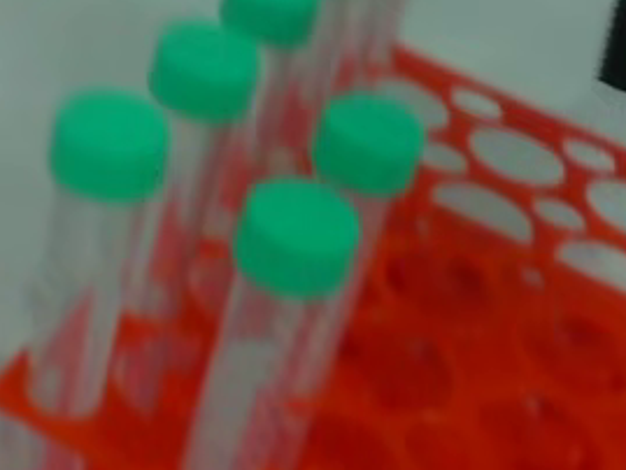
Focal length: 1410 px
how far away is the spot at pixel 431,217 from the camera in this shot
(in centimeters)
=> 38 cm
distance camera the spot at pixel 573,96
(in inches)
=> 22 in
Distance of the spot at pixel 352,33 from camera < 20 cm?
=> No
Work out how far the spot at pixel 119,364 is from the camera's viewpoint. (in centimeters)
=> 29 cm
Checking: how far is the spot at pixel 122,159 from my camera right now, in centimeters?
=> 24 cm
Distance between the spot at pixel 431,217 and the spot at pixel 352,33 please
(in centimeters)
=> 5 cm
